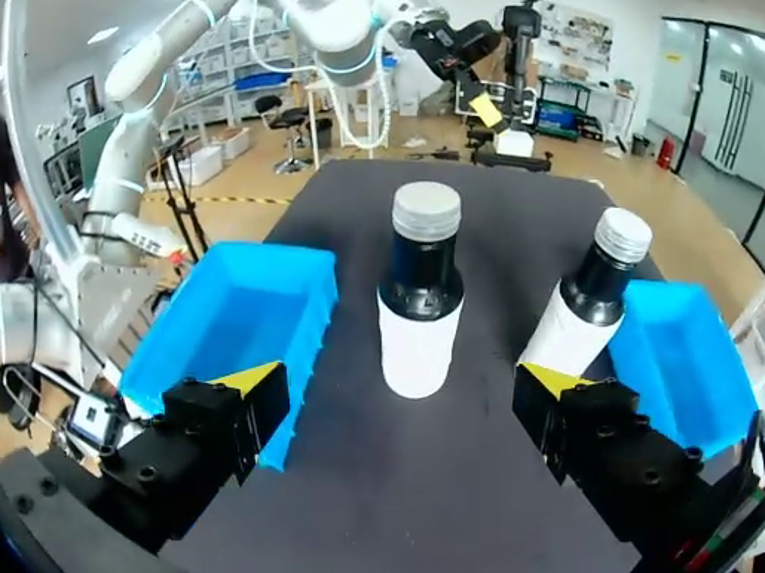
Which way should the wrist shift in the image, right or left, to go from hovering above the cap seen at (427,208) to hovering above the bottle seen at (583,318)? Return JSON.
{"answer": "right"}
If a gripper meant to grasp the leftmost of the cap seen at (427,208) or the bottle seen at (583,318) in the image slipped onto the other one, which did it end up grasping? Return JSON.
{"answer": "the bottle"}
